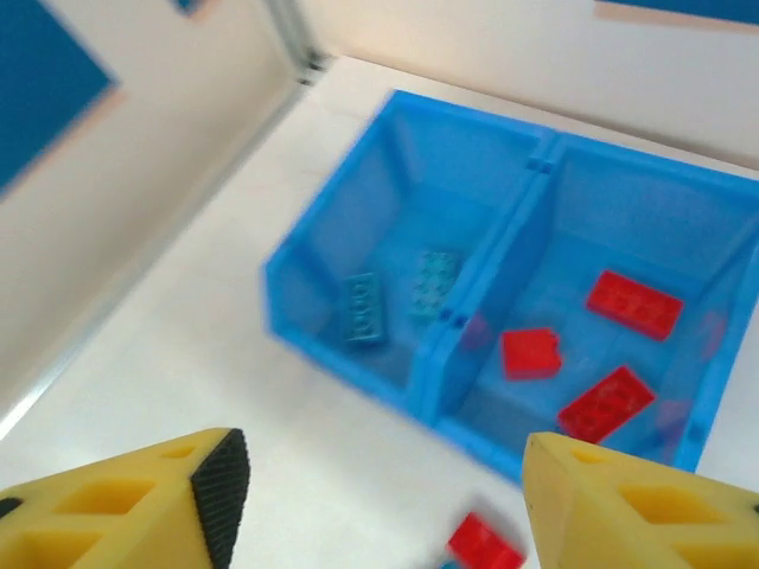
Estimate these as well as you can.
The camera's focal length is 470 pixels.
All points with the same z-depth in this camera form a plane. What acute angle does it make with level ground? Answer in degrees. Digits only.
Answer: 30
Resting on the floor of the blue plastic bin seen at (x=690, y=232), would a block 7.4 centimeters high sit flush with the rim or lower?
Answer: Yes.
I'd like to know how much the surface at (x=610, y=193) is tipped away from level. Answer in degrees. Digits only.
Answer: 88
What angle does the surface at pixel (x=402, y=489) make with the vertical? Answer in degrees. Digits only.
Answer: 90
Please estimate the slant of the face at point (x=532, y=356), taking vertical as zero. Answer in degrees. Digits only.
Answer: 89
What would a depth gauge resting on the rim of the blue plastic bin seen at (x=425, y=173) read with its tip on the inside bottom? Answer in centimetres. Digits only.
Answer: 10.7
